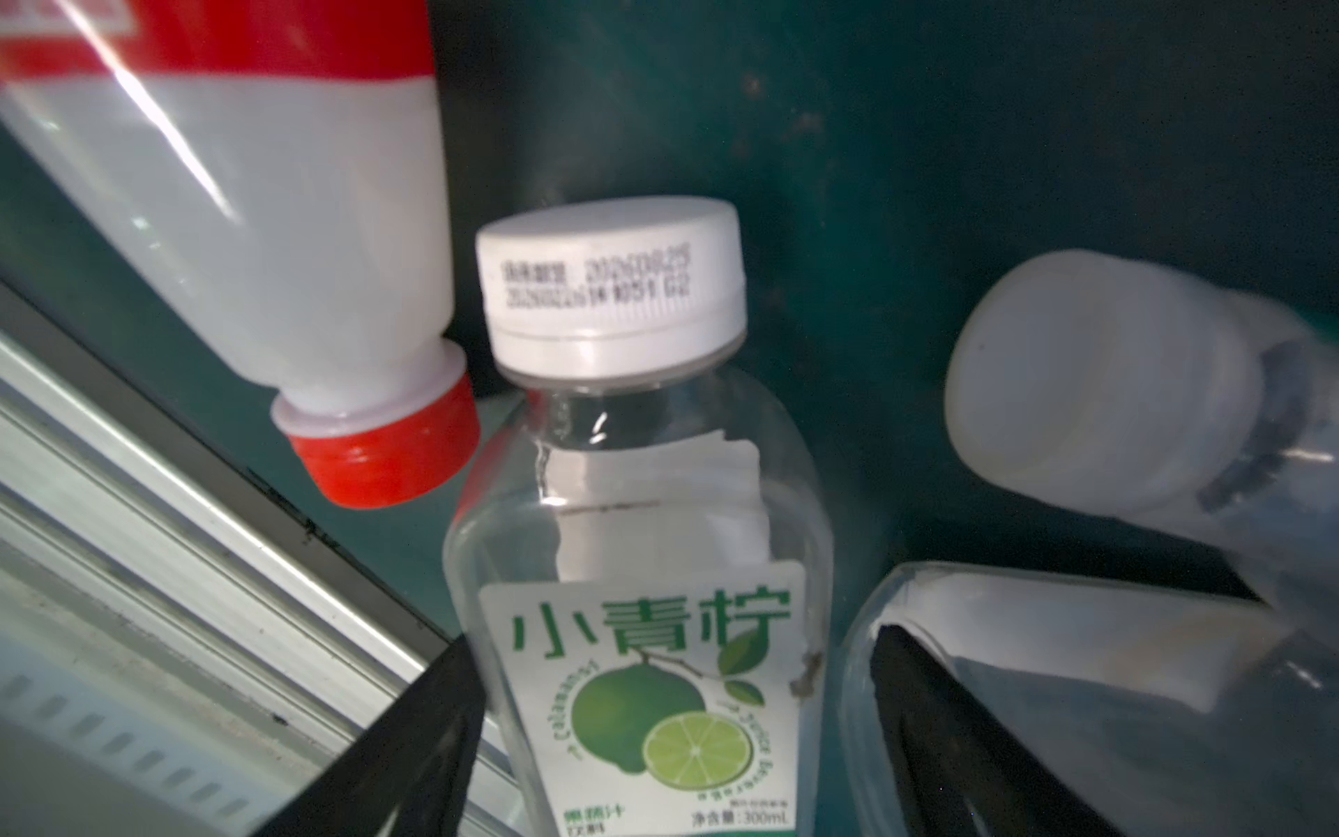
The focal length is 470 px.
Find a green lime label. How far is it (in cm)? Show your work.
Position in the image: (653, 672)
Endpoints: (503, 720), (808, 696)
Size in pixels = √((808 - 503)² + (720 - 696)²) = 306 px
Real size ≈ 5.8 cm
Distance from the camera = focal length × real size / size in pixels = 470 × 5.8 / 306 = 8.9 cm
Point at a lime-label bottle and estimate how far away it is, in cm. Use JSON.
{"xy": [639, 542], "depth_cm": 7.0}
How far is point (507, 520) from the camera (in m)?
0.07
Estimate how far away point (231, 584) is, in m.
0.13
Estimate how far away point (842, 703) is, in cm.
15.3
